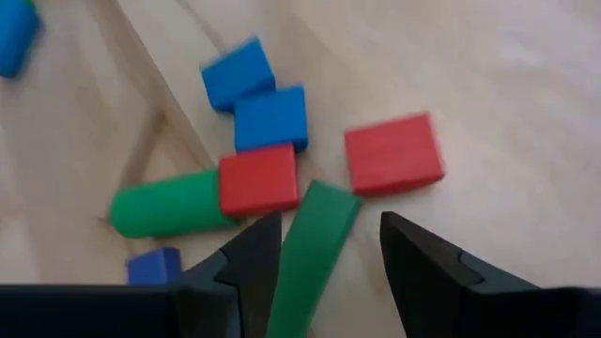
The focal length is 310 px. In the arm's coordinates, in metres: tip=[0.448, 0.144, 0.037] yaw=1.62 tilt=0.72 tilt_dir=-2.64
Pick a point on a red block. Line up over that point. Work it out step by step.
Red block: at (395, 163)
Where the gripper would land: (350, 227)
Offset right in the image ≈ 0.021 m
Offset up in the image ≈ 0.026 m
Image right, in the arm's axes = (cos(yaw), sin(yaw)) = (cos(1.62), sin(1.62)) = (-0.049, 0.999)
Image up, in the arm's axes = (-sin(yaw), cos(yaw)) = (-0.999, -0.049)
Move = offset right × image right + offset up × image up = 0.021 × (-0.049, 0.999) + 0.026 × (-0.999, -0.049) = (-0.027, 0.020) m
Target = tip + move = (0.448, 0.144) + (-0.027, 0.020) = (0.421, 0.164) m
Distance to move = √((-0.027)² + 0.020²) = 0.034 m
Lined up to begin with (within 0.02 m)? 0.034 ≥ 0.02, so no
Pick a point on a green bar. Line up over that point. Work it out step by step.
Green bar: at (170, 207)
Where the gripper would land: (350, 227)
Offset right in the image ≈ -0.087 m
Offset up in the image ≈ 0.011 m
Image right, in the arm's axes = (cos(yaw), sin(yaw)) = (cos(1.62), sin(1.62)) = (-0.049, 0.999)
Image up, in the arm's axes = (-sin(yaw), cos(yaw)) = (-0.999, -0.049)
Move = offset right × image right + offset up × image up = -0.087 × (-0.049, 0.999) + 0.011 × (-0.999, -0.049) = (-0.007, -0.087) m
Target = tip + move = (0.448, 0.144) + (-0.007, -0.087) = (0.441, 0.057) m
Distance to move = √((-0.007)² + (-0.087)²) = 0.087 m
Lined up to begin with (within 0.02 m)? 0.087 ≥ 0.02, so no
